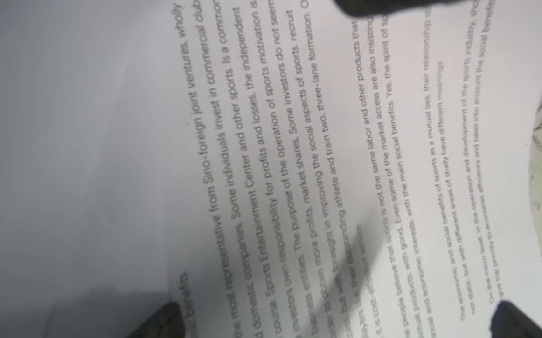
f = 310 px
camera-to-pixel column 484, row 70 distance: 14 cm.
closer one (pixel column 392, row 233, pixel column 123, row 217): Pixel column 123, row 217.
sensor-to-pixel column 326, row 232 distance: 12 cm.
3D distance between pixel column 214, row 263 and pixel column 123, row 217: 3 cm.
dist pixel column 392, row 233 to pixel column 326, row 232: 3 cm.
